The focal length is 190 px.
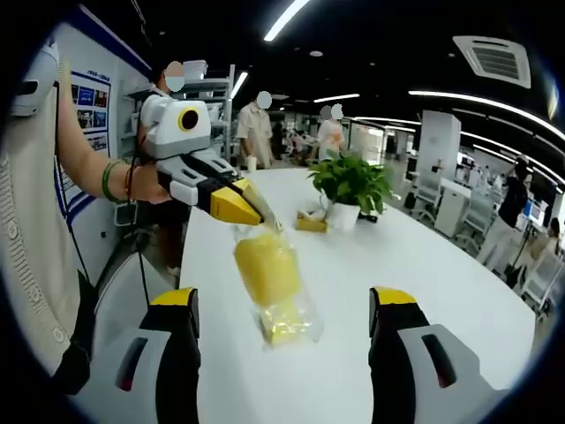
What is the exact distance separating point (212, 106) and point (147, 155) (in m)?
2.307

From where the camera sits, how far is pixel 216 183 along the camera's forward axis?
0.168m

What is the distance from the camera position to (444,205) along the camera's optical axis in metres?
2.109

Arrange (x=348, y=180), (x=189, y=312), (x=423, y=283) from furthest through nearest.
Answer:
(x=348, y=180) → (x=423, y=283) → (x=189, y=312)

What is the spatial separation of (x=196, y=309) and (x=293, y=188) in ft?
4.124

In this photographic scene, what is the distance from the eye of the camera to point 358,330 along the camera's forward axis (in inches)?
13.69

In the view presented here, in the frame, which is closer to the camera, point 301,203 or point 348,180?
point 348,180

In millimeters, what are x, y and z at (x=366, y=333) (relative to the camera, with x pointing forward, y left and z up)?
(337, -197, -295)

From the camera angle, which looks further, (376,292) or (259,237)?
(259,237)

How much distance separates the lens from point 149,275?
34.8cm

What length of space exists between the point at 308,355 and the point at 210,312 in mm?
253

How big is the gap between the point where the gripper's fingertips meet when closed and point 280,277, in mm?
26

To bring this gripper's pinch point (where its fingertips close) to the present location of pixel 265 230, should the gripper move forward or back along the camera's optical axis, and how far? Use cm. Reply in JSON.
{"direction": "forward", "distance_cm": 3.7}

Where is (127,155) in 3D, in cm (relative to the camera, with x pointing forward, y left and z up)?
(175.7, 208.1, 70.9)

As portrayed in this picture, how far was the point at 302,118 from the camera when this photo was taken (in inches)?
220.41

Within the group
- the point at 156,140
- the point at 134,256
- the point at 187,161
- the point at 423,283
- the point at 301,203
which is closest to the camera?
the point at 156,140

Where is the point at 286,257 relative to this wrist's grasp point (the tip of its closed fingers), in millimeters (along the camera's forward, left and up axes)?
(26, 9, 15)

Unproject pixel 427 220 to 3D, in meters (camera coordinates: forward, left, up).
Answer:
(2.651, -2.618, -0.205)

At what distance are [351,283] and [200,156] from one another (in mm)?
512

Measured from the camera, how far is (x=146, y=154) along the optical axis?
17.4 centimetres

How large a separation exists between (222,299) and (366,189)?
625 mm

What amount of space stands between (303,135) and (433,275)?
5754 mm

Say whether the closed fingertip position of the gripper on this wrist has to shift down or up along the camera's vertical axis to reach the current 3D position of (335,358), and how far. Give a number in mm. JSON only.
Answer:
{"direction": "down", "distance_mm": 257}

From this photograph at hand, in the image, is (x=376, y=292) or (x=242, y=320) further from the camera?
(x=242, y=320)

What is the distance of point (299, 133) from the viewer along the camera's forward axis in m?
5.717

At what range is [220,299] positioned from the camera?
0.426 metres

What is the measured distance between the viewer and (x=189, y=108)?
0.162 meters
